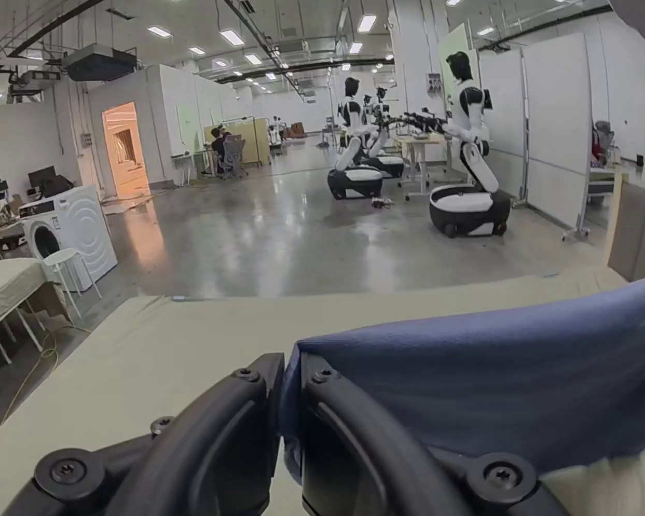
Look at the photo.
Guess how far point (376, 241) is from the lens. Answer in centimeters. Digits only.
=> 249
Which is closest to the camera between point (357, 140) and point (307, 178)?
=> point (357, 140)
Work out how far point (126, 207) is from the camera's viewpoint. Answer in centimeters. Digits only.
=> 479
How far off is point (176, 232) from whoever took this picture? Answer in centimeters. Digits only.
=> 321
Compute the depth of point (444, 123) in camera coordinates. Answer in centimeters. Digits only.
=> 193
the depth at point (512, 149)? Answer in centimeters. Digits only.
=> 288
